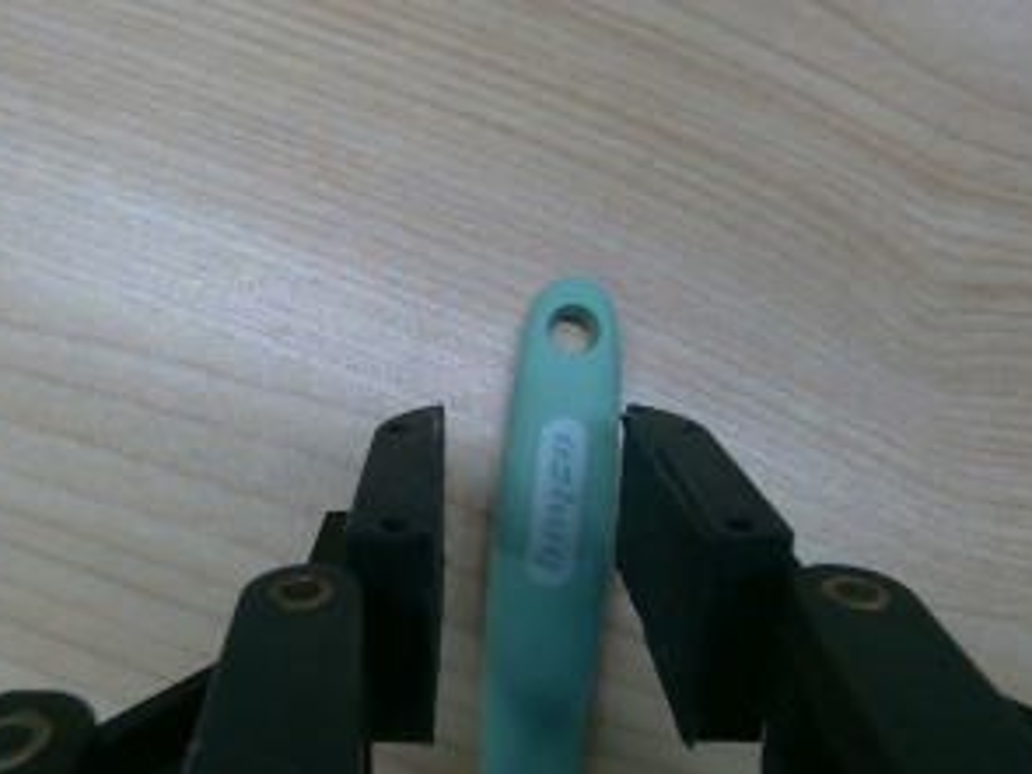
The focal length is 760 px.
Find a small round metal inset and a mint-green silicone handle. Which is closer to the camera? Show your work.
Small round metal inset: at (5, 740), depth ≈ 5.4 cm
Mint-green silicone handle: at (557, 485), depth ≈ 9.6 cm
Compare the depths: 5.4 < 9.6
Closer: small round metal inset
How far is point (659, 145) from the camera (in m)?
0.125
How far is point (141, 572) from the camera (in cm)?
11.8
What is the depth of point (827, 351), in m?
0.121
